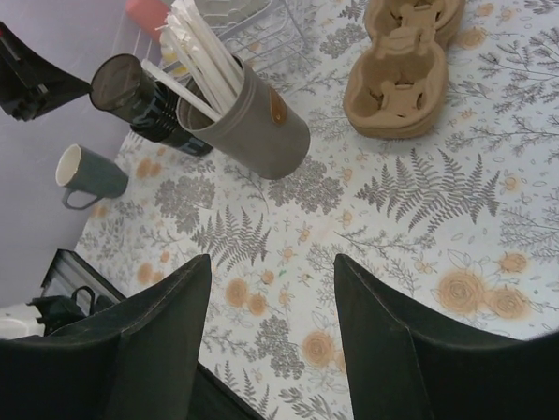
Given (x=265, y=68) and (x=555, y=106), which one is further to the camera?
(x=265, y=68)

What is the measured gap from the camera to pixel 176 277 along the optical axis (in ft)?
0.37

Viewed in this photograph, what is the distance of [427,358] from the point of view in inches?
2.34

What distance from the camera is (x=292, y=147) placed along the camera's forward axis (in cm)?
50.4

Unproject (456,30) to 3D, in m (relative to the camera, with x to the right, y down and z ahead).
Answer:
(0.198, -0.201, 0.415)

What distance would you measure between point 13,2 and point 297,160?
23.16 inches

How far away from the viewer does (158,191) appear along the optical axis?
27.25 inches

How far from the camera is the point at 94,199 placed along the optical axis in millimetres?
760

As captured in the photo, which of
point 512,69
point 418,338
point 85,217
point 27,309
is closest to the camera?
point 418,338

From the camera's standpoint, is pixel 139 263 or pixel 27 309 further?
pixel 139 263

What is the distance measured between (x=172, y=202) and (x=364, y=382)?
0.60 metres

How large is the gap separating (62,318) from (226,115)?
1.266ft

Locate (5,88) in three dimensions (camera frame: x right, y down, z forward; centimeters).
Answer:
(-31.2, -13.8, 41.2)

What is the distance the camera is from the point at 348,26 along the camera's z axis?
0.56 m

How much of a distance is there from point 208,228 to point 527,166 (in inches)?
17.05

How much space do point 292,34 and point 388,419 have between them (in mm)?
635

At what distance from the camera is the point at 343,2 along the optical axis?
0.58m

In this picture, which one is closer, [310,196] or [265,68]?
[310,196]

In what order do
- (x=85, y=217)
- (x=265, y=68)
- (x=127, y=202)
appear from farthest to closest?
(x=85, y=217)
(x=127, y=202)
(x=265, y=68)

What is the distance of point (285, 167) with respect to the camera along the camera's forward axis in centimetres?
52.0

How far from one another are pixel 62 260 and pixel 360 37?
2.488 feet

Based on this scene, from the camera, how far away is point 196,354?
0.12 metres

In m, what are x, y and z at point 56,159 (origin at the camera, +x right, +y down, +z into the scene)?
(-0.468, -0.105, 0.760)
